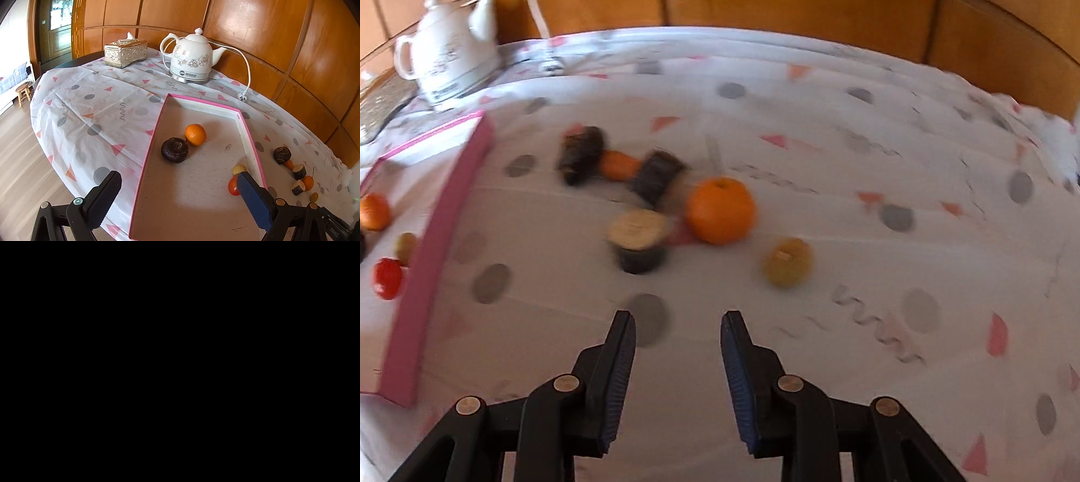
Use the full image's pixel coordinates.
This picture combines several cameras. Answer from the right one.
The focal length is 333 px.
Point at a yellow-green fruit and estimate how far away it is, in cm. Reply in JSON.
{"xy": [788, 261], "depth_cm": 16.5}
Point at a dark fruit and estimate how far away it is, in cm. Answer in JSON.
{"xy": [581, 147], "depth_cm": 22.4}
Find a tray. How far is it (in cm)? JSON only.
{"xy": [448, 201], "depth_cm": 21.4}
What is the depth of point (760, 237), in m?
0.200
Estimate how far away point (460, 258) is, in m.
0.202
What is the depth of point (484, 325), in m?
0.167
